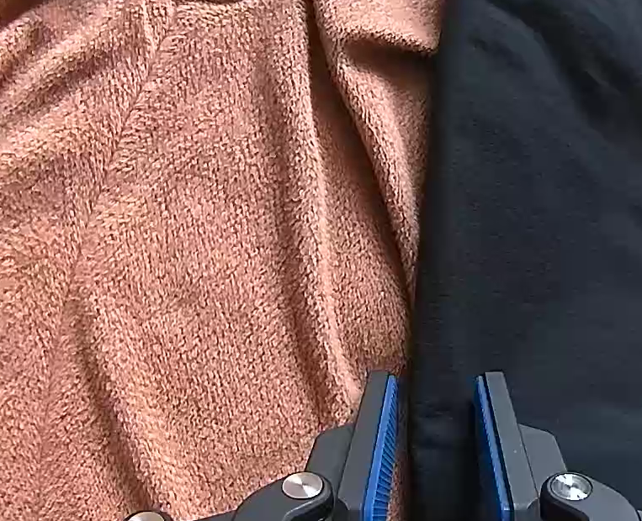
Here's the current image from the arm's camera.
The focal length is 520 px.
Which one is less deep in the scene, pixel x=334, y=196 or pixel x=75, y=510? pixel x=75, y=510
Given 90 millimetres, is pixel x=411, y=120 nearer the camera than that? No.
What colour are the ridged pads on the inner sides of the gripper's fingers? The ridged pads are blue.
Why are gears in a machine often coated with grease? Grease reduces friction and wear between the gear teeth.
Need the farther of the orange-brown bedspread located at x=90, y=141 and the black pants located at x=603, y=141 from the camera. black pants
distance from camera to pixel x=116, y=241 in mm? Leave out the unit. 108
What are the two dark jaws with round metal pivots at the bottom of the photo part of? A gripper
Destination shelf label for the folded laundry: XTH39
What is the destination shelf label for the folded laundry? XTH39
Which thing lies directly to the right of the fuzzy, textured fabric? A smooth black cloth lies directly to the right of the fuzzy fabric.
